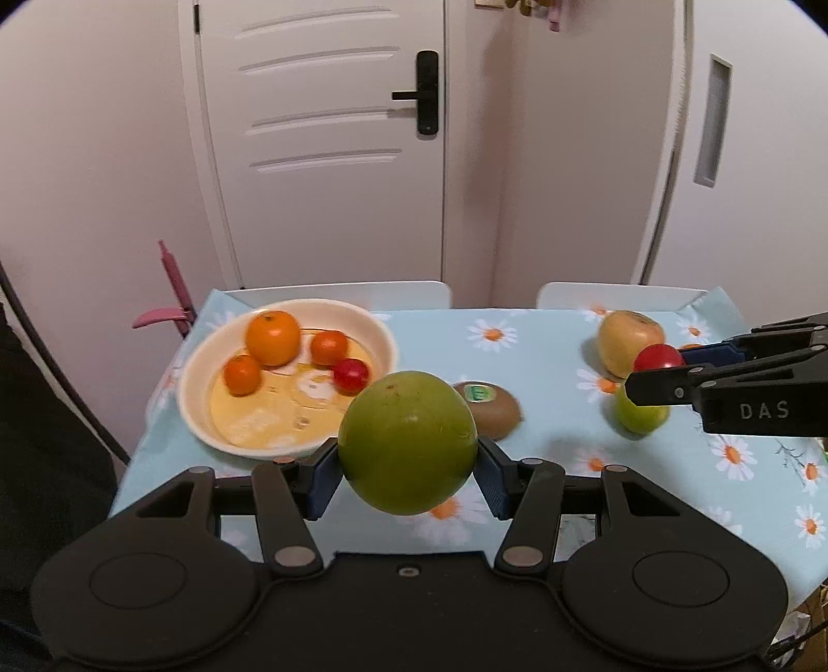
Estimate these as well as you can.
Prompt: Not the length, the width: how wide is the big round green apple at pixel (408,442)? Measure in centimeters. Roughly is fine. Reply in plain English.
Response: Something like 5 centimeters.

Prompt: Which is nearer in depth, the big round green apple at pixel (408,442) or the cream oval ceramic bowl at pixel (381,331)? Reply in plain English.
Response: The big round green apple, by the look of it.

